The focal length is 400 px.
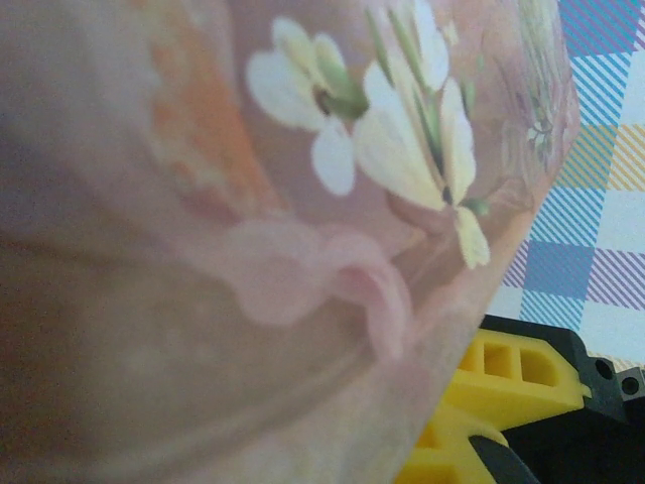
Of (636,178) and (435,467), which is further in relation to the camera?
(636,178)

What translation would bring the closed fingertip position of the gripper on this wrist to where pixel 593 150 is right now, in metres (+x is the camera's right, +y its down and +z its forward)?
(0.385, -0.165, 0.454)

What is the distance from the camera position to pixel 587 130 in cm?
54.5

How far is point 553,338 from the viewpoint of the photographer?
0.12 metres

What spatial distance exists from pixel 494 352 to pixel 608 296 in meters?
0.61

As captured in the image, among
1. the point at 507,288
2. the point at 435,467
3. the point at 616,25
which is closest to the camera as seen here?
the point at 435,467

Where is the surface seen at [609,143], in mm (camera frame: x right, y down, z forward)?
(400, -136, 535)

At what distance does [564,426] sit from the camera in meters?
0.12

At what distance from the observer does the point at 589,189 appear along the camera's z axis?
1.850 feet

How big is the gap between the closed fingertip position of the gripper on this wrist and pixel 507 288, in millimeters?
667

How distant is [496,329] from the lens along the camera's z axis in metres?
0.12

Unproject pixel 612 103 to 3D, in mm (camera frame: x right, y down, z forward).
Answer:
(393, -186, 520)

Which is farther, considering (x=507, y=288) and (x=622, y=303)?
(x=507, y=288)

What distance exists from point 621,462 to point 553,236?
576mm

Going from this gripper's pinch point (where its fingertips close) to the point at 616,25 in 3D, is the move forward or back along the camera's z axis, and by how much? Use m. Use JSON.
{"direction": "forward", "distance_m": 0.402}

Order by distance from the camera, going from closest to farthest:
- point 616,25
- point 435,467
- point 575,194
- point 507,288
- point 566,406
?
point 435,467, point 566,406, point 616,25, point 575,194, point 507,288

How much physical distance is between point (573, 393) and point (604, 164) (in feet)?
1.85

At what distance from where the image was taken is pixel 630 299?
57.7 centimetres

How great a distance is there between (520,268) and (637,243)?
0.16 meters

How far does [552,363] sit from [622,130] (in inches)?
22.13

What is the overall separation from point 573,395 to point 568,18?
0.59 metres

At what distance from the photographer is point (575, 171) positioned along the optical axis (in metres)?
0.57

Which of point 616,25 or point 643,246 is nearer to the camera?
point 616,25

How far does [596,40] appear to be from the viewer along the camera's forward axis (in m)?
0.51

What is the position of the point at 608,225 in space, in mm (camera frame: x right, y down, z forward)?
(421, -26, 565)

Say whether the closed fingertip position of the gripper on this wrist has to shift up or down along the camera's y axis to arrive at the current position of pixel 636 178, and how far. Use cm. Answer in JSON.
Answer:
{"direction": "up", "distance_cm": 12.2}

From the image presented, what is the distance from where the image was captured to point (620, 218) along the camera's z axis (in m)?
0.55
